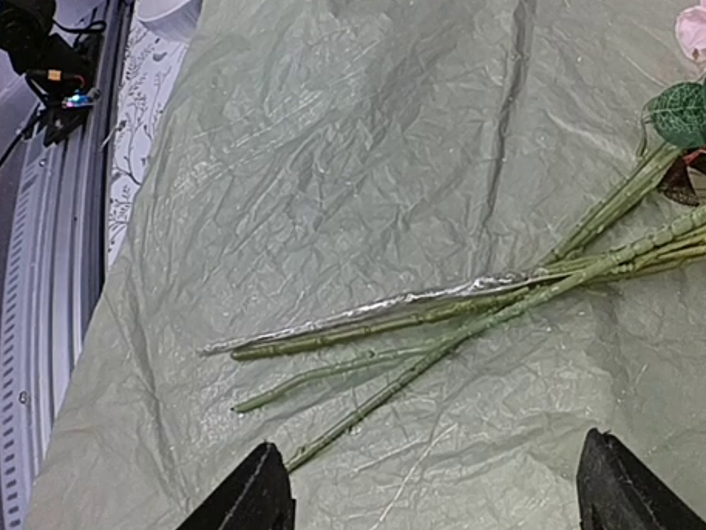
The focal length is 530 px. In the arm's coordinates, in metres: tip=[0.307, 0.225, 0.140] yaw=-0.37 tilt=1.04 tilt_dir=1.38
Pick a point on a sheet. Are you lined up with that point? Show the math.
Sheet: pixel (428, 57)
Spot straight below the gripper: (522, 481)
Error right in the picture ≈ -0.032 m
Error up in the picture ≈ 0.240 m
Picture right, in the arm's axes = (cos(yaw), sin(yaw)) = (cos(-0.37), sin(-0.37)) = (0.932, -0.362)
Picture up, in the arm's axes = (-sin(yaw), cos(yaw)) = (0.362, 0.932)
Move = error right × picture right + error up × picture up = -0.032 × (0.932, -0.362) + 0.240 × (0.362, 0.932) = (0.057, 0.235) m
Goal = tip + move = (0.307, 0.225) + (0.057, 0.235) = (0.364, 0.460) m
Length of the move = √(0.057² + 0.235²) = 0.242 m
Lined up (within 0.02 m)? 0.242 ≥ 0.02, so no
